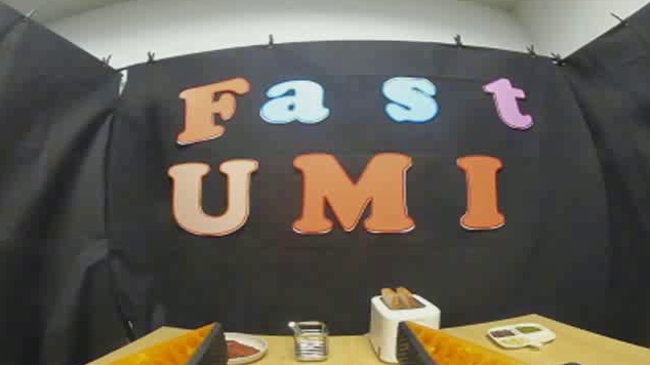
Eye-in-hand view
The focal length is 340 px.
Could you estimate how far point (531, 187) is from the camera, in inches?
I'd estimate 38.3 inches.
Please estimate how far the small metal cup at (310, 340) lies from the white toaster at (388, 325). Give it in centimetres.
I'd say 19.8 centimetres.
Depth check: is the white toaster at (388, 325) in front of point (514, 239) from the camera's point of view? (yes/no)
Yes
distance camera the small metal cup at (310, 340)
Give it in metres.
About 0.712 metres.
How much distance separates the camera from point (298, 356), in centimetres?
It's 70.0 centimetres away.
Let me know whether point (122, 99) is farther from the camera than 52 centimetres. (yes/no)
Yes
